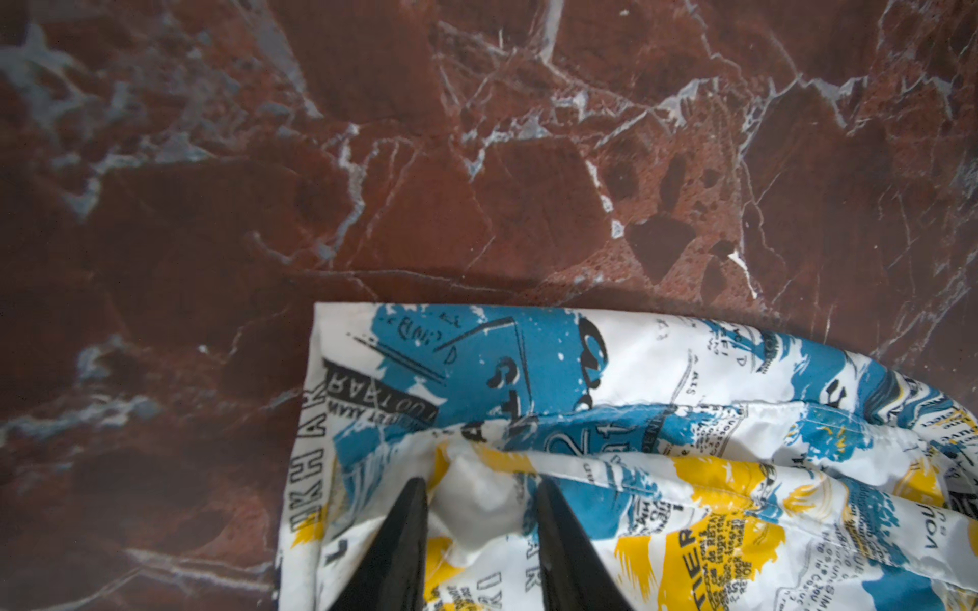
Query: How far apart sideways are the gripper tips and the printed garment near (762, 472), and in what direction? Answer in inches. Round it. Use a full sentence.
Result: The left/right gap between the gripper fingers and the printed garment near (762, 472) measures 5 in to the right.
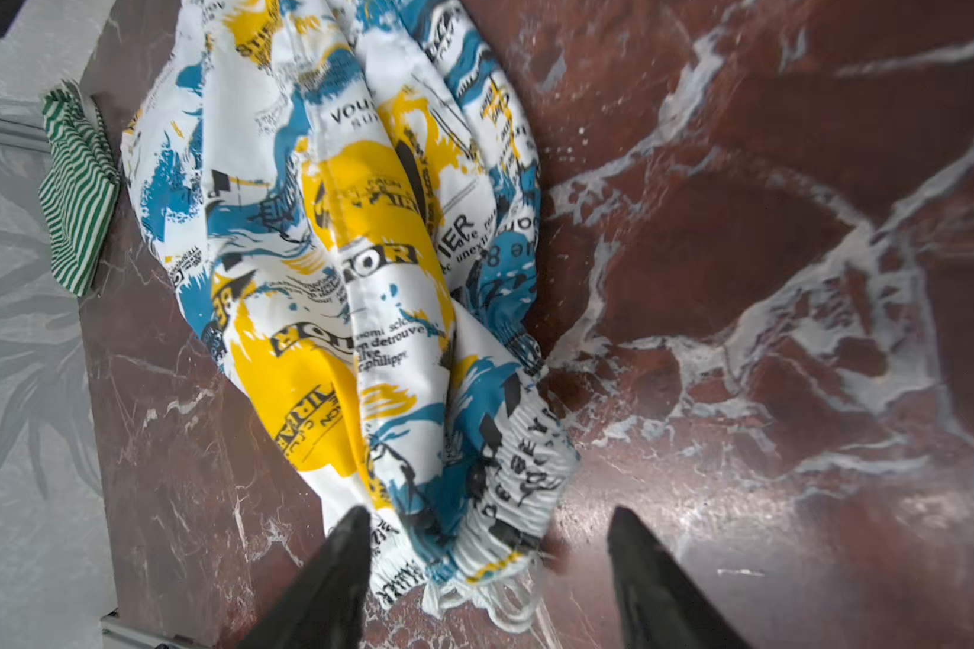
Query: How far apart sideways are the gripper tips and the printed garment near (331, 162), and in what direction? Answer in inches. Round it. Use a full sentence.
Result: The left/right gap between the gripper fingers and the printed garment near (331, 162) measures 3 in to the left.
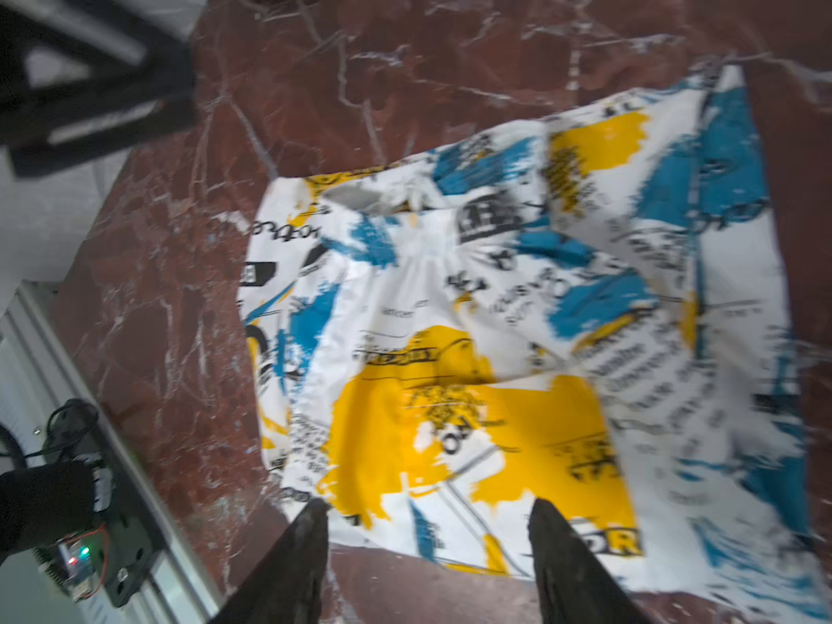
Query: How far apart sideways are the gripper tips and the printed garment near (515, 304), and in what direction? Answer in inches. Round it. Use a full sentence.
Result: The left/right gap between the gripper fingers and the printed garment near (515, 304) measures 2 in to the right.
